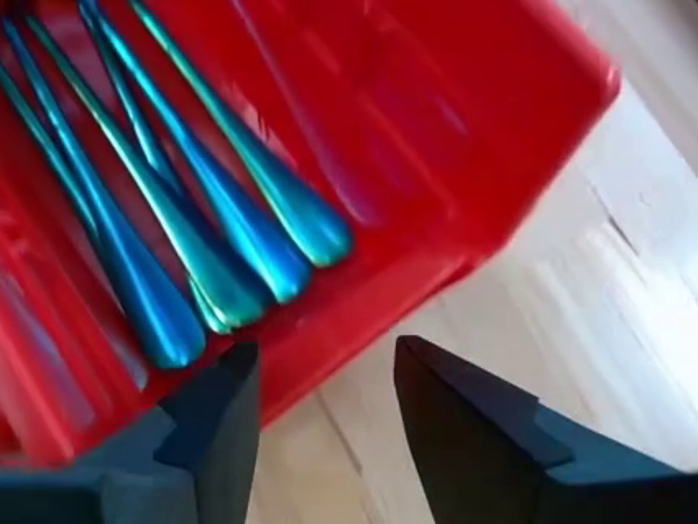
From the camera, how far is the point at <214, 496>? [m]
0.061 m

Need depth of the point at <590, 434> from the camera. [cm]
7.1 cm

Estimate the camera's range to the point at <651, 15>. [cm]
23.2 cm

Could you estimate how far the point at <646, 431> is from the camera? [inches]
7.4 in

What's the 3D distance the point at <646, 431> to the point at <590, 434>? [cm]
13.8 cm

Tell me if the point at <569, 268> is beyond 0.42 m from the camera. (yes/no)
no

